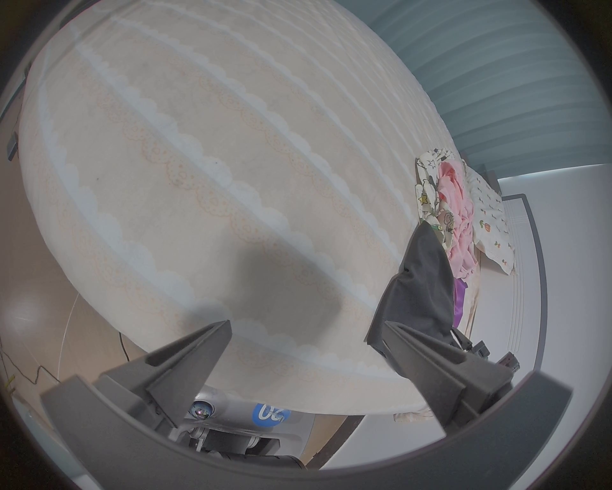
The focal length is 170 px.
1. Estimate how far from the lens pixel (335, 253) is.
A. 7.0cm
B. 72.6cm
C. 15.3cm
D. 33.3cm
C.
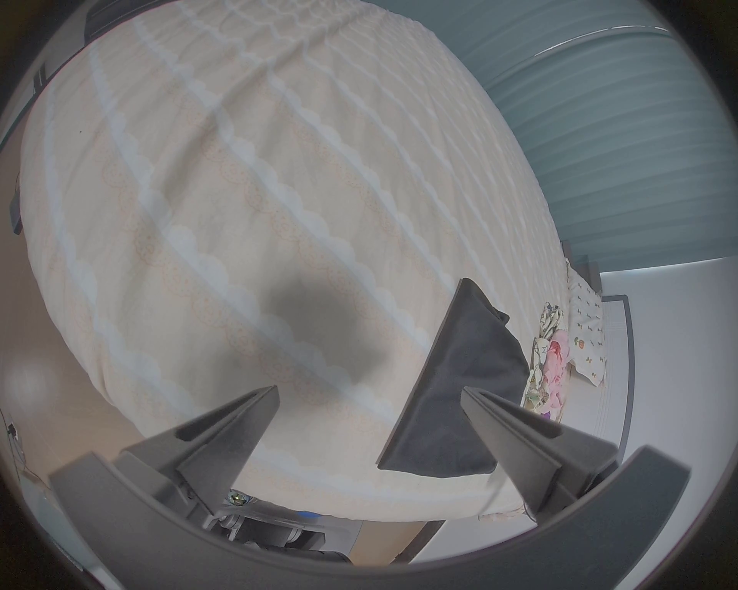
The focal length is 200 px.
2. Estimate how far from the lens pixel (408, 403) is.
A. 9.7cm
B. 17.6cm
B.
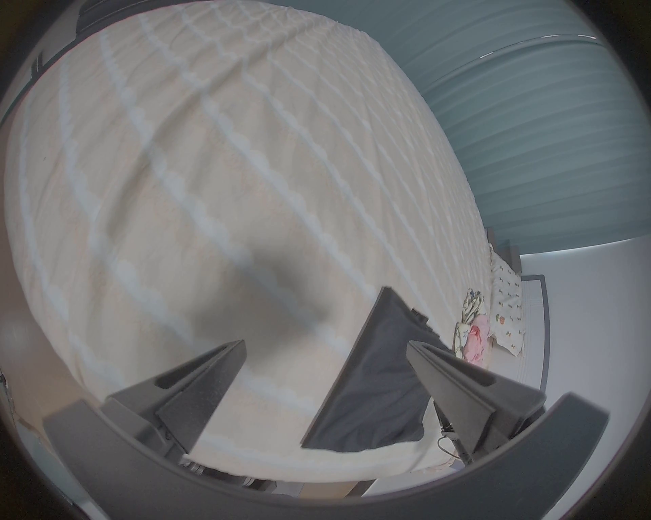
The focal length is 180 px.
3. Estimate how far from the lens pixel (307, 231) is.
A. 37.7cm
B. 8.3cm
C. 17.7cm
C.
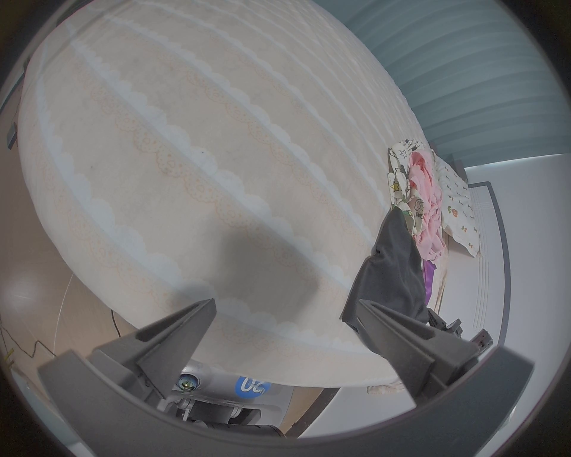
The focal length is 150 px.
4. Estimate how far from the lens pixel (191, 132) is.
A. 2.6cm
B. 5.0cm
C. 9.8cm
C.
